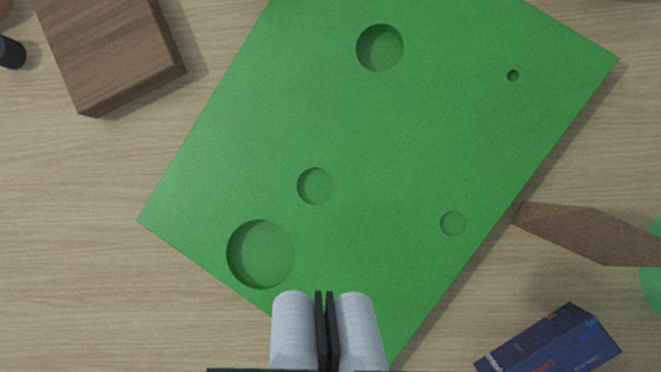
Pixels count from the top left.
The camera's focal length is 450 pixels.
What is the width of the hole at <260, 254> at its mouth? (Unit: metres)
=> 0.04
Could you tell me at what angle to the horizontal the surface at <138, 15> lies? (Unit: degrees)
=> 0
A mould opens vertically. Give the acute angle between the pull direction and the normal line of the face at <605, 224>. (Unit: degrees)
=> 79
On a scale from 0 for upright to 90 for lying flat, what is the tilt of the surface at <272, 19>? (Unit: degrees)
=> 90
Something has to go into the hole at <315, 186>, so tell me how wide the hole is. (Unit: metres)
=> 0.02
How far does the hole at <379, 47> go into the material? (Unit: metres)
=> 0.01
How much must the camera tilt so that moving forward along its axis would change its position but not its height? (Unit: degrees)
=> 86
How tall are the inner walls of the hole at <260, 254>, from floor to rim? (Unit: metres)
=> 0.01
